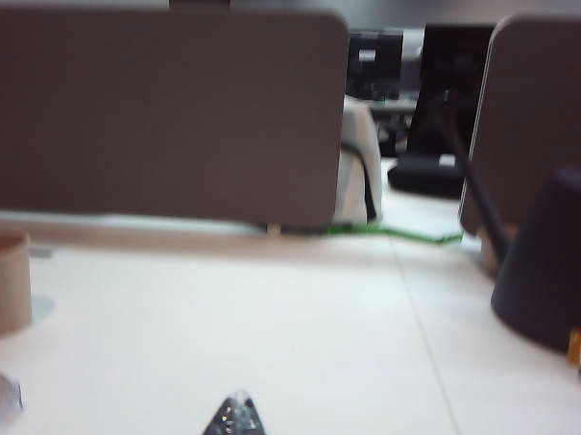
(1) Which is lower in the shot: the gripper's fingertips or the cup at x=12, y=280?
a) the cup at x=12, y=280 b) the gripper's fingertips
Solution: b) the gripper's fingertips
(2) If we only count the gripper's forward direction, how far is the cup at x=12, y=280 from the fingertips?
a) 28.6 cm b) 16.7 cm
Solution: a) 28.6 cm
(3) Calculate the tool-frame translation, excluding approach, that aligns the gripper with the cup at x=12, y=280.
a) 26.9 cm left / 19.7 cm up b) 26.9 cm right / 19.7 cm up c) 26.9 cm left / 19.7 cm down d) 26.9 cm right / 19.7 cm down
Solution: c) 26.9 cm left / 19.7 cm down
